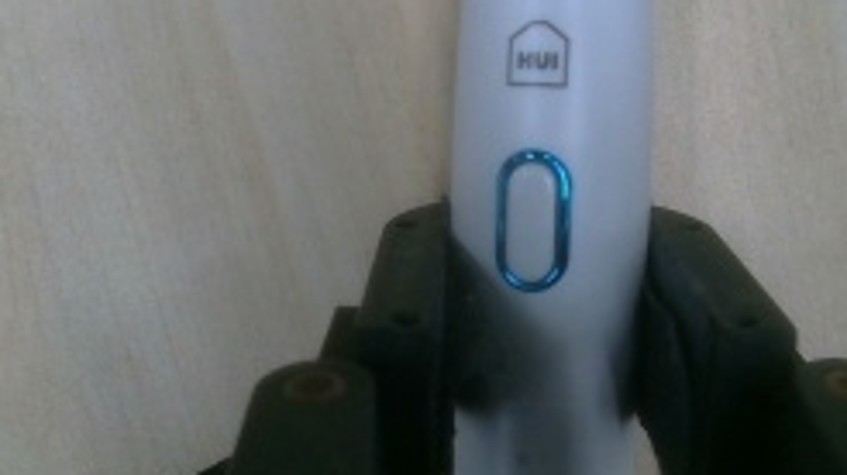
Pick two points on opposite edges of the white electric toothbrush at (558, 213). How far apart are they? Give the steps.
Real size ≈ 2.3 cm
Edge pixels: (449, 213), (649, 213)
Size in pixels = 649 - 449 = 200 px
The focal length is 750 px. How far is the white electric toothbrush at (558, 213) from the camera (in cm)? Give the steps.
Depth = focal length × real size / size in pixels = 750 × 2.3 / 200 = 8.6 cm
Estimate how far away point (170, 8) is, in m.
0.102
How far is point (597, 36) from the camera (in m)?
0.080
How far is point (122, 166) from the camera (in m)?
0.108
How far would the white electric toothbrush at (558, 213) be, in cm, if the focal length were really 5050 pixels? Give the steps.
Depth = focal length × real size / size in pixels = 5050 × 2.3 / 200 = 58.1 cm
